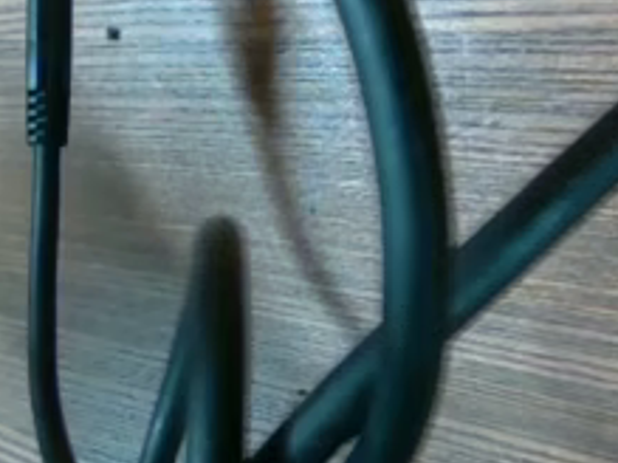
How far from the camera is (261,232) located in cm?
21.6

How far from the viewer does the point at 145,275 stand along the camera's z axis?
0.236 m

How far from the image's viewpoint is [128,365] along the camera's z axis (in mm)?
245

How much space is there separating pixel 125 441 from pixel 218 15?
0.118m

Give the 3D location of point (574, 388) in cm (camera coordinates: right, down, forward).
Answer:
(5.0, 3.1, 18.7)

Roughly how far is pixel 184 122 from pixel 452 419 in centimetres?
9.2

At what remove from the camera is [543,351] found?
0.189 meters

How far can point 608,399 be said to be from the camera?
184 millimetres

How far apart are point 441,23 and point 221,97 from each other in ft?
0.178

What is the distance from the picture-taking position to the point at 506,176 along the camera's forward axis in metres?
0.187

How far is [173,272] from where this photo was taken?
23.1 cm

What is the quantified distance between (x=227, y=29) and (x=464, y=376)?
9.3cm

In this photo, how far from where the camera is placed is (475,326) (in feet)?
0.637

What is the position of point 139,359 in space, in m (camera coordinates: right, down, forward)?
(-0.046, 0.035, 0.242)

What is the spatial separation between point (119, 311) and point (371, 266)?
0.076 metres

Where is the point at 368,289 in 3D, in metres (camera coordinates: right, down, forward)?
(0.012, 0.013, 0.205)

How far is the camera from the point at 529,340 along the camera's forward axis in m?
0.189
